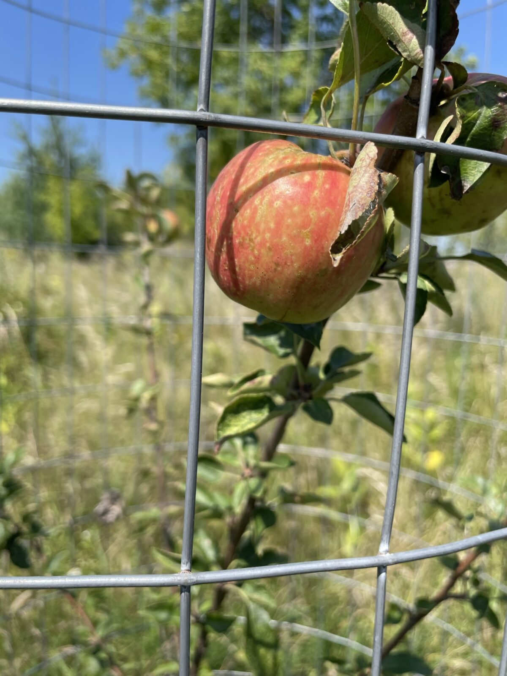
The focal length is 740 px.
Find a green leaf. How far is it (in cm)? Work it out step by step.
Location: (367, 53)
Endpoints: (331, 92), (379, 31)
Apparent size = √((379 − 331)² + (92 − 31)²) = 78 px
Physical size ≈ 3.1 cm
Distance from the camera = focal length × physical size / apparent size = 740 × 3.1 / 78 = 29.4 cm
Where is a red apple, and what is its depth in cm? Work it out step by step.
Location: (284, 233)
Endpoints: (245, 148), (324, 318)
Apparent size = √((324 − 245)² + (318 − 148)²) = 187 px
Physical size ≈ 7.3 cm
Distance from the camera = focal length × physical size / apparent size = 740 × 7.3 / 187 = 28.9 cm
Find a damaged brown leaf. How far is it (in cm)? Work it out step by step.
Location: (361, 201)
Endpoints: (336, 265), (375, 147)
Apparent size = √((375 − 336)² + (265 − 147)²) = 124 px
Physical size ≈ 4.3 cm
Distance from the camera = focal length × physical size / apparent size = 740 × 4.3 / 124 = 25.7 cm
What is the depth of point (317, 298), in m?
0.292
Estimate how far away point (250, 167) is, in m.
0.293
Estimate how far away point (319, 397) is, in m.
0.387
